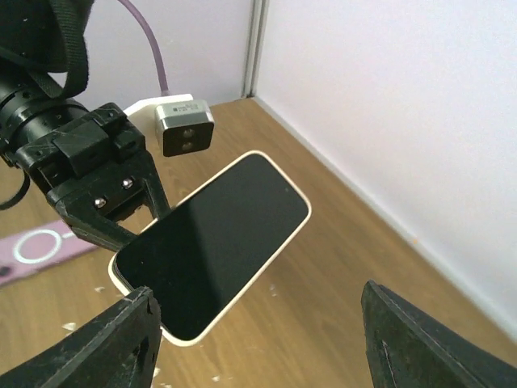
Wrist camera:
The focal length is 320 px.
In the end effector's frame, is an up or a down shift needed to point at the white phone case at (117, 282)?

Down.

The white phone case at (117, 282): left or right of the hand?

Left.

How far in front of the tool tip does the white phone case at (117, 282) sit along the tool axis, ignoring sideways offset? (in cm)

6.9cm.

